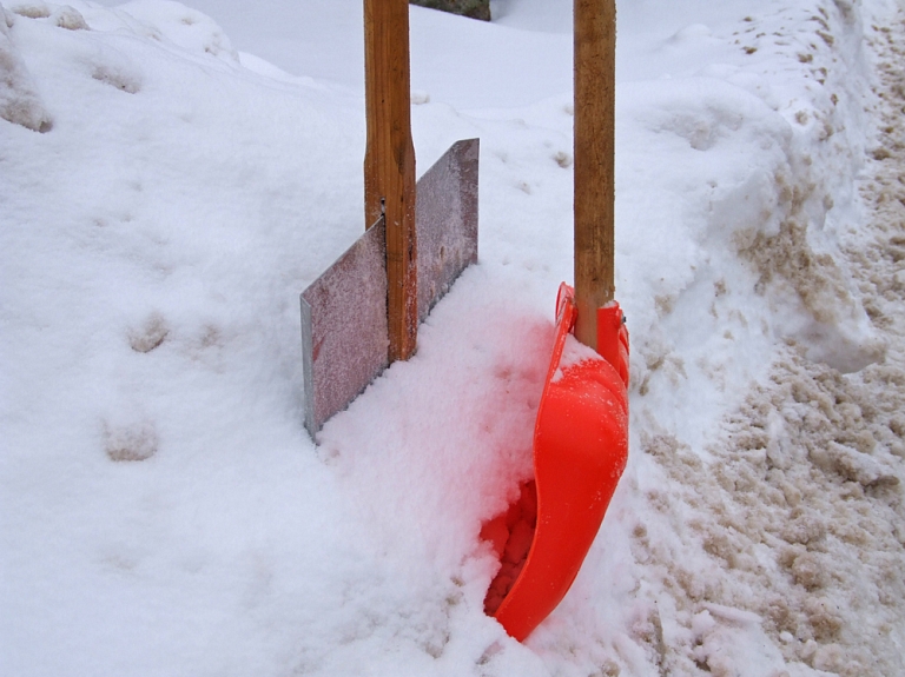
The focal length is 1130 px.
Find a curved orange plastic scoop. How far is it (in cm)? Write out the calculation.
Location: (562, 475)
Edge pixels: (516, 637), (612, 305)
Span in the image = √((612 - 516)² + (637 - 305)²) = 346 px
Actual span ≈ 35.6 cm
Depth = focal length × actual span / span in the image = 1130 × 35.6 / 346 = 116.3 cm
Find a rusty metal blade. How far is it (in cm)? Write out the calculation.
Location: (363, 287)
Edge pixels: (306, 426), (476, 139)
Span in the image = √((476 - 306)² + (426 - 139)²) = 334 px
Actual span ≈ 36.8 cm
Depth = focal length × actual span / span in the image = 1130 × 36.8 / 334 = 124.5 cm
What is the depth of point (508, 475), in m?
1.268
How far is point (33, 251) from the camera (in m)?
1.197
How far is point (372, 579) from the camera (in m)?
1.118
